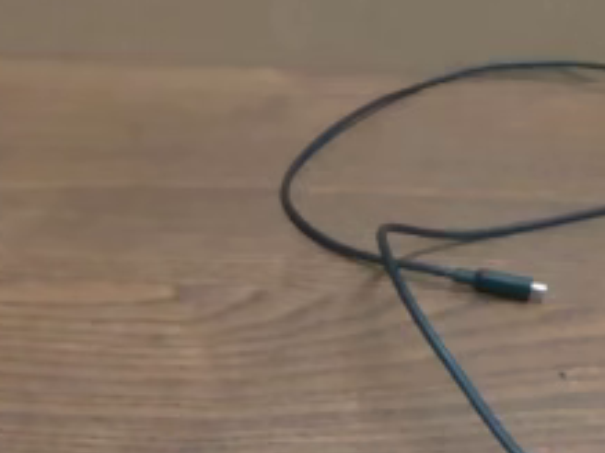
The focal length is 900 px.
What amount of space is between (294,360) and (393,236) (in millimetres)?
104

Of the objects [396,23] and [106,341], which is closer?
[106,341]

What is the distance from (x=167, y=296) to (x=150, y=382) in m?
0.055

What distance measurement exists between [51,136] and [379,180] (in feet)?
0.633

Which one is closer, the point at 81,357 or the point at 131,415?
the point at 131,415

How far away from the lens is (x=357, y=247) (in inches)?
16.97

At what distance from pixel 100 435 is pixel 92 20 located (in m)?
0.364

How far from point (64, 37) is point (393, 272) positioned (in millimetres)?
340

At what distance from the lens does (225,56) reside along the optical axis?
0.619 m

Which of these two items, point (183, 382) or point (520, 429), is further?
point (183, 382)

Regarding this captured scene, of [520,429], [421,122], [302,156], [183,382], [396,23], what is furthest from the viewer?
[396,23]

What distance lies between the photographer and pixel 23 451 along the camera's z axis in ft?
1.057

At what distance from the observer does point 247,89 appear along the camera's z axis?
23.07 inches

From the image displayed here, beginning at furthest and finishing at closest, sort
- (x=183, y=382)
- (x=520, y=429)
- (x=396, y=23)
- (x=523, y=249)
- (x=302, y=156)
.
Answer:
(x=396, y=23) > (x=302, y=156) > (x=523, y=249) > (x=183, y=382) > (x=520, y=429)

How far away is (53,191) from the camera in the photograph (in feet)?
1.557

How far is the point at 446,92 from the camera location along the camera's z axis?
58.4 centimetres

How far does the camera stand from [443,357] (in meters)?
0.336

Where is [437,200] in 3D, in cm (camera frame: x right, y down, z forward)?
(7.1, -1.4, 46.6)

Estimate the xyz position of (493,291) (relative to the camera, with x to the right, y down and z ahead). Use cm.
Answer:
(8.5, 2.9, 39.7)

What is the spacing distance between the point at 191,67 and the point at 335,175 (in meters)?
0.177

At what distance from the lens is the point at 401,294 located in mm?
375

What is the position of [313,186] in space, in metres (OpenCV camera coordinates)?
(0.007, -0.021, 0.480)

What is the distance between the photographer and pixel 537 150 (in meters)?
0.516
